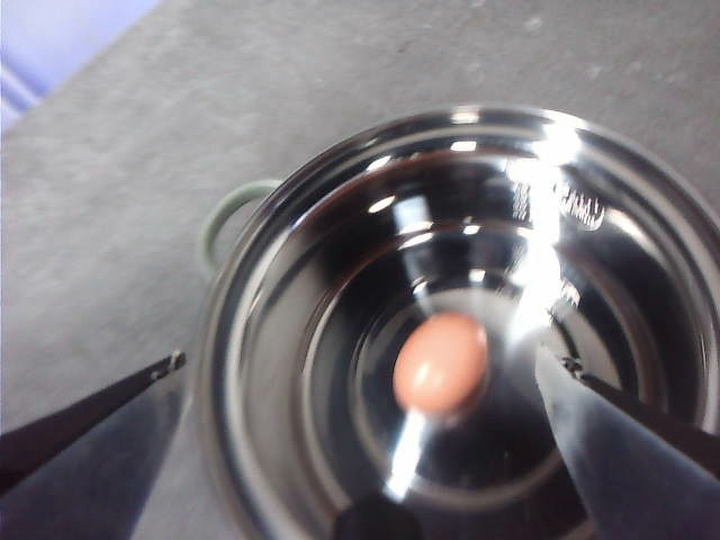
Quick check: fingertips to the egg, along the approach axis, how far? -> ~105 mm
The egg right of the gripper? -> yep
